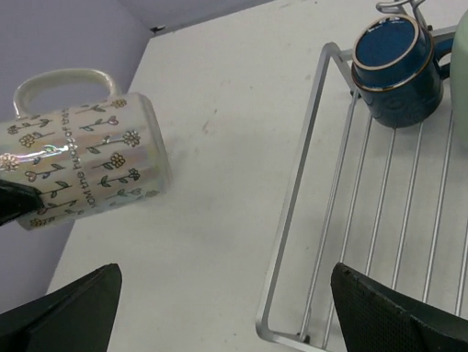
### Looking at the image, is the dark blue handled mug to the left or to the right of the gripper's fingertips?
right

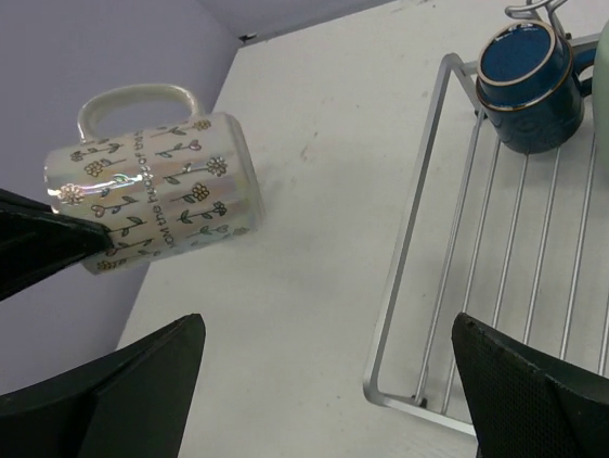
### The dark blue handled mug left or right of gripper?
right

